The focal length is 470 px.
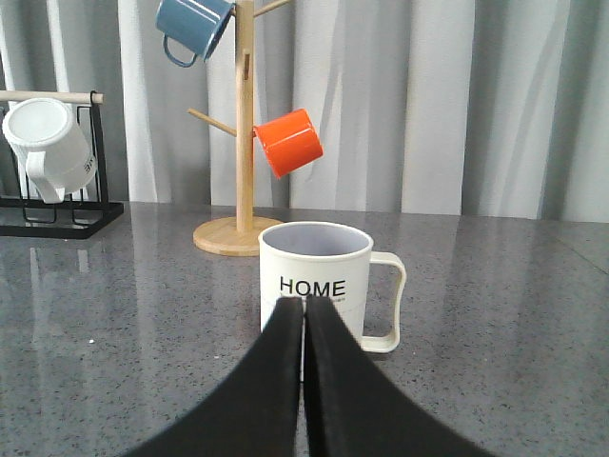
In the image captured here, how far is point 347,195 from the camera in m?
0.763

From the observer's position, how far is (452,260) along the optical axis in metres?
0.568

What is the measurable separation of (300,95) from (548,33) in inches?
14.11

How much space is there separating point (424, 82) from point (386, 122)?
82 mm

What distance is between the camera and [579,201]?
75.1 cm

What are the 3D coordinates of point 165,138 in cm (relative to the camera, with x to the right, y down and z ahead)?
(-22.2, -12.9, 76.7)

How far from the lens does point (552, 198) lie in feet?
2.501

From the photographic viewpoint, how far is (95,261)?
0.532 m

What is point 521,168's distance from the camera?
725mm

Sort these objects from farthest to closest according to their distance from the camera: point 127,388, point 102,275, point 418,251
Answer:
point 418,251 → point 102,275 → point 127,388

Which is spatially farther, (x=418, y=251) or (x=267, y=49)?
(x=267, y=49)

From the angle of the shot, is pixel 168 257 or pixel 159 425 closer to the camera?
pixel 159 425

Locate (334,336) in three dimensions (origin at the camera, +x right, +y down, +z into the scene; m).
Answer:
(0.006, 0.023, 0.091)

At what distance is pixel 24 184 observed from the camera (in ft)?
2.345

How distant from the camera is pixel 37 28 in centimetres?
73.6

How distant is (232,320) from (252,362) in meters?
0.344

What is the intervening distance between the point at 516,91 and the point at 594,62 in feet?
0.386

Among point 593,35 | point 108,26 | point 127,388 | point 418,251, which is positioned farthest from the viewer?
point 108,26

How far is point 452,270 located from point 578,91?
38.4cm

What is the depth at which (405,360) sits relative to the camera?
36.5cm

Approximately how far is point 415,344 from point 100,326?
0.264m

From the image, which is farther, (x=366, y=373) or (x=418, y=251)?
(x=418, y=251)

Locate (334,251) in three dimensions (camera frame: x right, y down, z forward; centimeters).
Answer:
(2.7, 2.8, 37.6)
